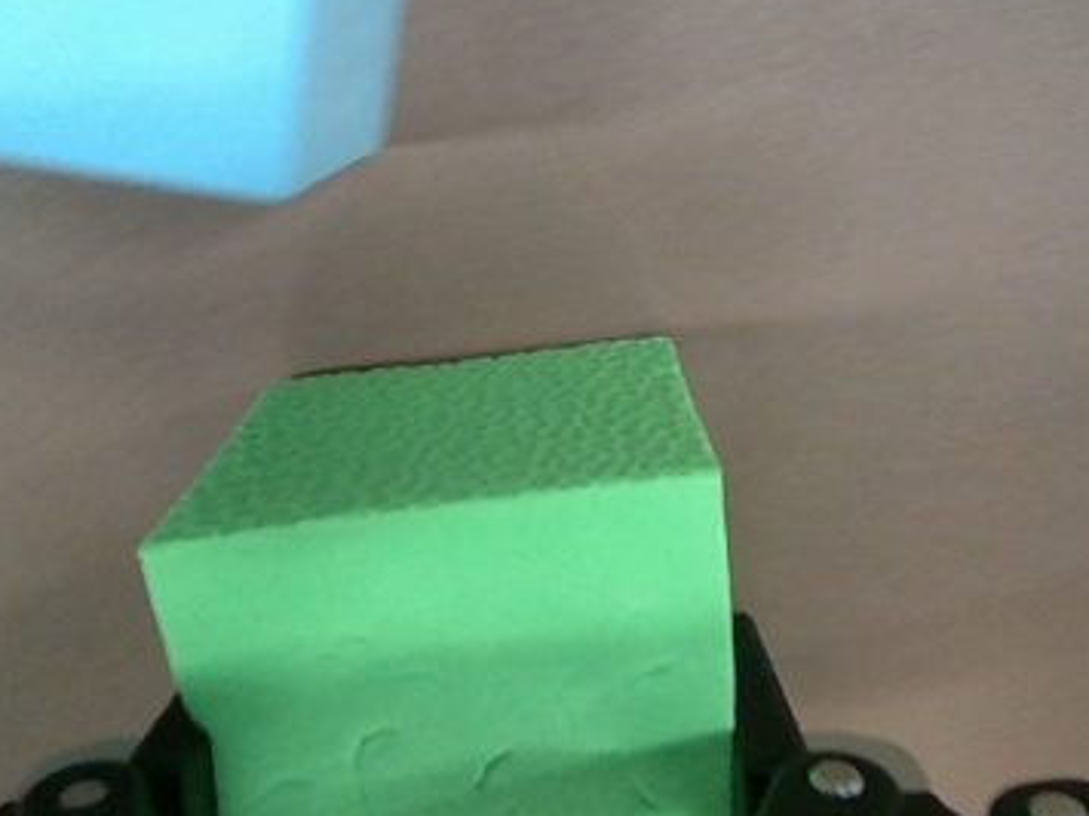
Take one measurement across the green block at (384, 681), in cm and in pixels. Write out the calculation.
Real size ≈ 5.7 cm
Endpoints: (189, 703), (729, 643)
Apparent size = √((729 - 189)² + (703 - 643)²) = 543 px
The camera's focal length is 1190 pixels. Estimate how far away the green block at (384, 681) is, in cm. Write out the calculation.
Distance from the camera = focal length · real size / apparent size = 1190 · 5.7 / 543 = 12.5 cm
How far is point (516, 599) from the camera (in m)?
0.123
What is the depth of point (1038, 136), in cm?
17.4
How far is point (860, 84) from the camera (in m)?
0.173
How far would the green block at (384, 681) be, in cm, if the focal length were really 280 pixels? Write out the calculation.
Distance from the camera = focal length · real size / apparent size = 280 · 5.7 / 543 = 2.9 cm
